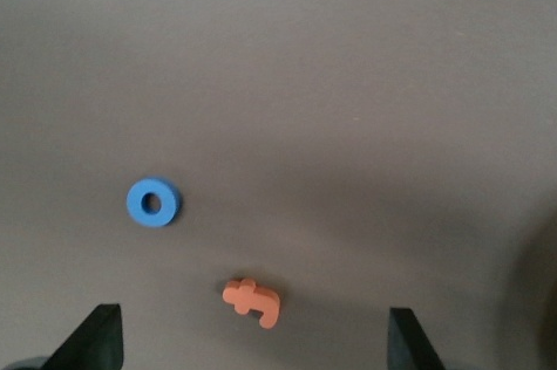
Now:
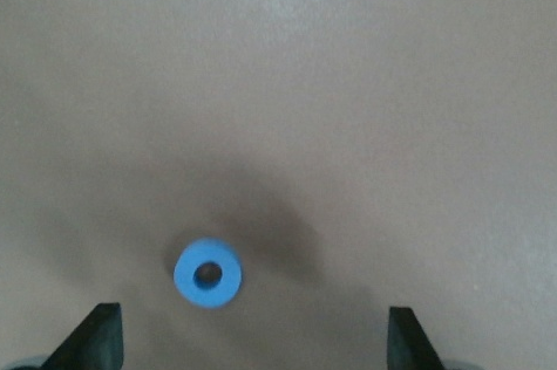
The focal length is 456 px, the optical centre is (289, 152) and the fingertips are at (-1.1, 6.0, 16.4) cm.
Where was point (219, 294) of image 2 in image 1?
[164, 215]
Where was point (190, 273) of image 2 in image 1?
[137, 207]
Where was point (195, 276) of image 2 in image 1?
[142, 204]
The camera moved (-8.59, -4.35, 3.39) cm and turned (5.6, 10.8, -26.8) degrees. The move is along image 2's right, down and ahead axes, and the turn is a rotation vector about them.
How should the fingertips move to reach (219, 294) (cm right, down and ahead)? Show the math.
Match in image 1: (164, 215)
Lens distortion: small
Corrected for the turn = (164, 215) rotated by (-5.6, -10.8, 26.8) degrees = (38, 176)
Shift in x = 38 − 219 = -181 px
Pixels from centre = 38 − 289 = -251 px
Depth = (focal length × move right − pixels from centre × move ahead) / shift = (456 × (-8.59) − (-251) × 3.39) / (-181) = (-3917.04 − (-850.89)) / (-181) = -3066.15 / (-181) = 16.9 cm
Right of the camera = (x − centre x) × depth / focal length = (219 − 289) × 16.9 / 456 = -2.6 cm
Down from the camera = (y − centre y) × depth / focal length = (294 − 152) × 16.9 / 456 = 5.3 cm
Offset = (right, down, depth) − fingertips = (-2.6, 5.3, 16.9) − (-1.1, 6.0, 16.4) = (-1.5, -0.7, 0.5) cm
Would closing now pinch that exact spot? maybe
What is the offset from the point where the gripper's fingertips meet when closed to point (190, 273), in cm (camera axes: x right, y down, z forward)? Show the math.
Match in image 1: (137, 207)
Lens distortion: small
Corrected for the turn = (137, 207) rotated by (-5.6, -10.8, 26.8) degrees = (14, 155)
Shift in x = 14 − 190 = -176 px
Pixels from centre = 14 − 289 = -275 px
Depth = (focal length × move right − pixels from centre × move ahead) / shift = (456 × (-8.59) − (-275) × 3.39) / (-176) = (-3917.04 − (-932.25)) / (-176) = -2984.79 / (-176) = 17.0 cm
Right of the camera = (x − centre x) × depth / focal length = (190 − 289) × 17.0 / 456 = -3.7 cm
Down from the camera = (y − centre y) × depth / focal length = (273 − 152) × 17.0 / 456 = 4.5 cm
Offset = (right, down, depth) − fingertips = (-3.7, 4.5, 17.0) − (-1.1, 6.0, 16.4) = (-2.6, -1.5, 0.6) cm
Would closing now pinch that exact spot? maybe
